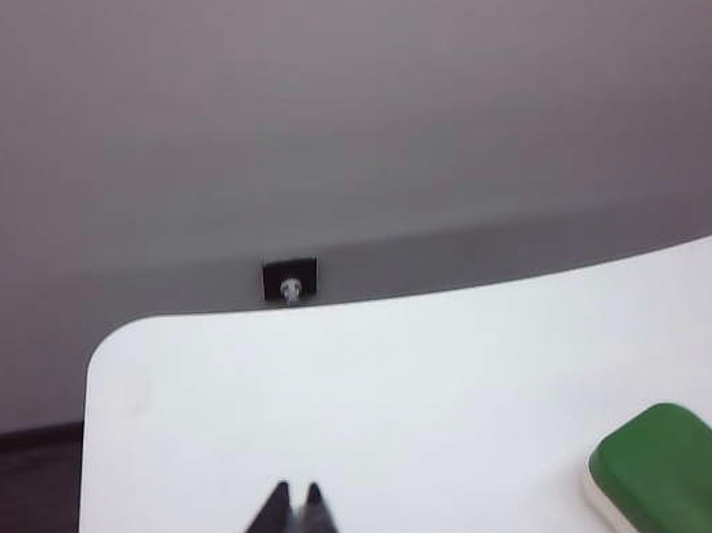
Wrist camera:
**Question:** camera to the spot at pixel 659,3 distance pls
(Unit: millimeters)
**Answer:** 773

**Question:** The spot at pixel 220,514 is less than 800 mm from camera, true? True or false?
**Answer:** True

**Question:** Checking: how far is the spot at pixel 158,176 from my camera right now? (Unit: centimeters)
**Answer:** 80.9

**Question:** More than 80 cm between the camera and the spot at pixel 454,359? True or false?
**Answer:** False

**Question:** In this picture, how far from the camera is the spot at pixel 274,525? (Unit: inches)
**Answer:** 3.4

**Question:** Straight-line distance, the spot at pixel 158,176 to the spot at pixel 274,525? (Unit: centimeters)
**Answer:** 78.0

